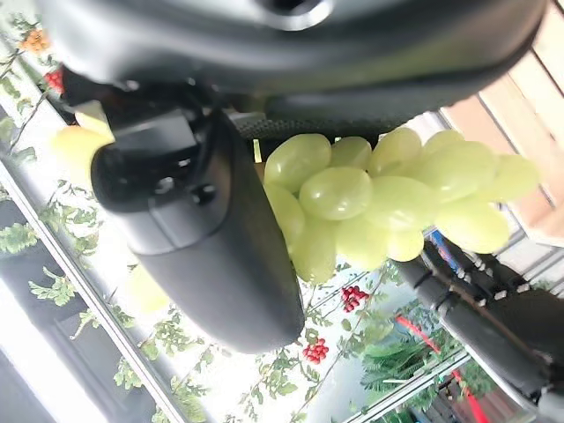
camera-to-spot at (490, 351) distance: 19.6 centimeters
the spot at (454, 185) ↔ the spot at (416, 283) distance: 14.2 centimeters
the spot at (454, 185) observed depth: 11.9 centimeters
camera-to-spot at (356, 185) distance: 10.7 centimeters
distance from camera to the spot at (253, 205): 6.7 centimeters
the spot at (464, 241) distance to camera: 12.1 centimeters
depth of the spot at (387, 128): 12.0 centimeters
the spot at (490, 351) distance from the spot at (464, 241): 13.7 centimeters
